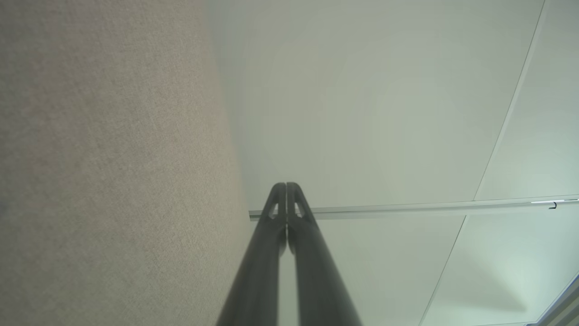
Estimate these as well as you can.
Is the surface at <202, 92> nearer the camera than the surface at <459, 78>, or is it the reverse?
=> surface at <202, 92>
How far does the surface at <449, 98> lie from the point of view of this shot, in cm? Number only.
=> 57
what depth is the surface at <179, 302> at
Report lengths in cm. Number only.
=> 23
